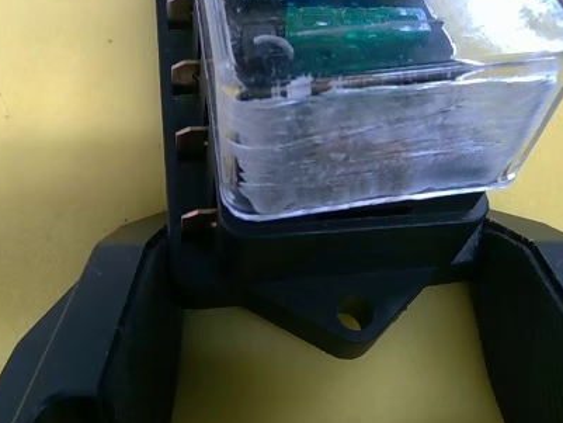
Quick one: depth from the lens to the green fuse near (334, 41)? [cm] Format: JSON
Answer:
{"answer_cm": 6.8}
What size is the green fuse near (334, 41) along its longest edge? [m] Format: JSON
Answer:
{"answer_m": 0.017}
